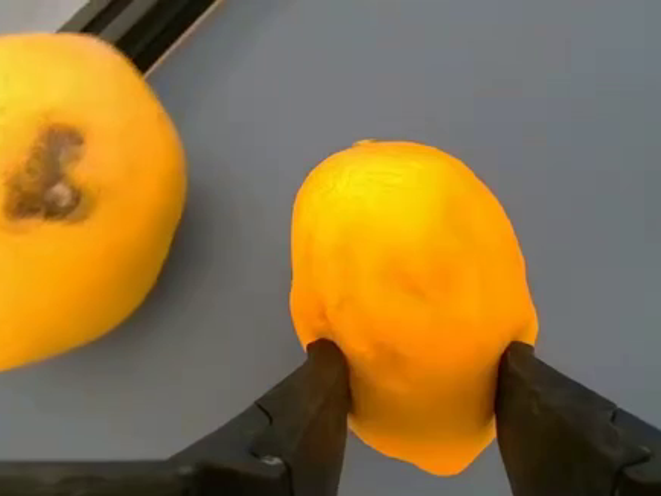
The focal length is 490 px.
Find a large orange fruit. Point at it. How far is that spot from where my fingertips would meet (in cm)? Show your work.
Where the fingertips would meet: at (426, 365), depth ≈ 11.0 cm
Large orange fruit: at (411, 286), depth ≈ 9.5 cm
Forward = object depth − fingertip depth = 9.5 − 11.0 = -1.5 cm
Right of the fingertips ≈ -0.4 cm
Down from the fingertips ≈ -1.8 cm
Distance = √(forward² + right² + down²) = √((-1.5)² + (-0.4)² + (-1.8)²) = 2.4 cm
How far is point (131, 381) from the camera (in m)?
0.157
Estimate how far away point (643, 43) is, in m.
0.206
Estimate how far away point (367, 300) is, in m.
0.097
